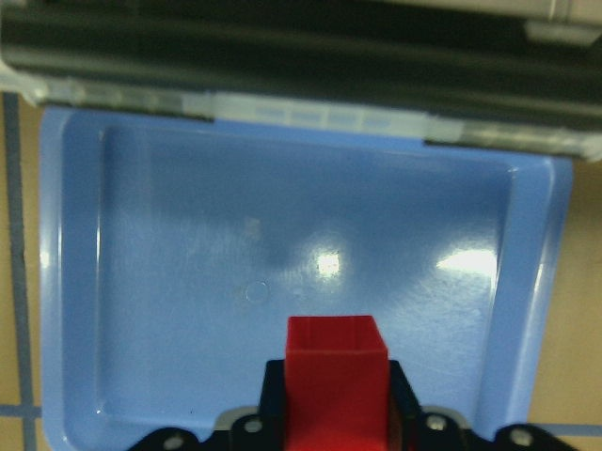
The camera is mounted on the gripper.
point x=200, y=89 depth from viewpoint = 12.6 cm
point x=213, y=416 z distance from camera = 32.5 cm
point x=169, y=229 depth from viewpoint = 30.2 cm
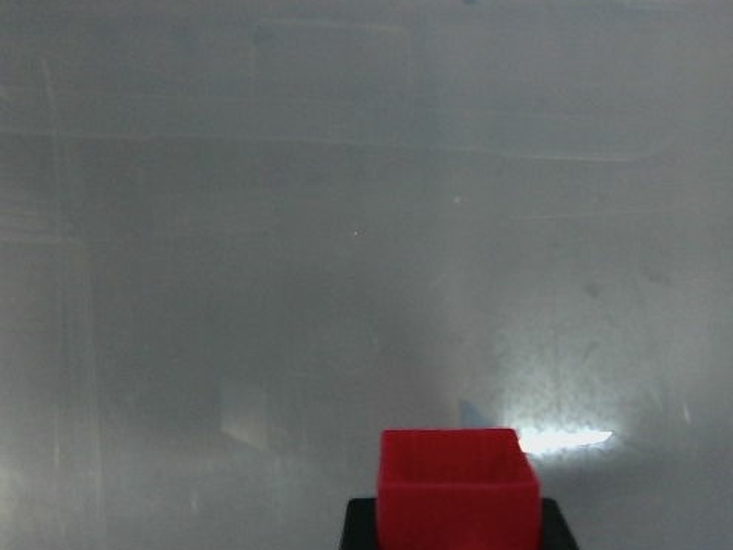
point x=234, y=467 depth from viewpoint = 18.7 cm
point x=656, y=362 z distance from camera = 19.0 cm
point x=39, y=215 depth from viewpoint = 17.9 cm
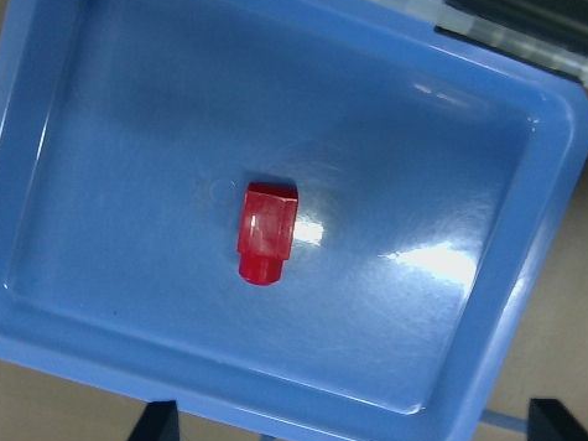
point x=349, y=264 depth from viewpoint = 37.0 cm
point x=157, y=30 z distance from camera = 33.6 cm
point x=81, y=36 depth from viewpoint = 33.6 cm
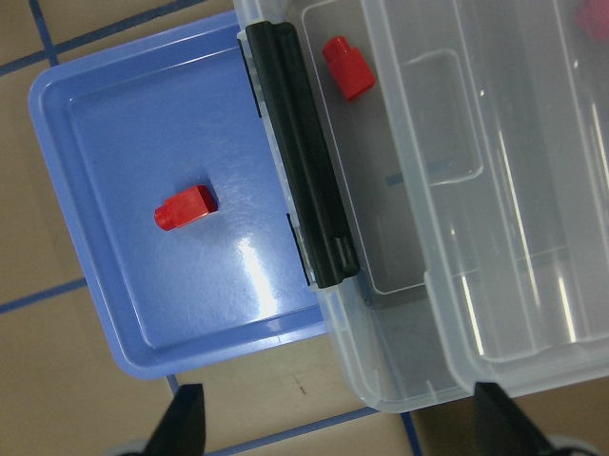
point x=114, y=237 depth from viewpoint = 48.2 cm
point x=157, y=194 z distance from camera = 47.4 cm
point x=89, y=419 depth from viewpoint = 51.0 cm
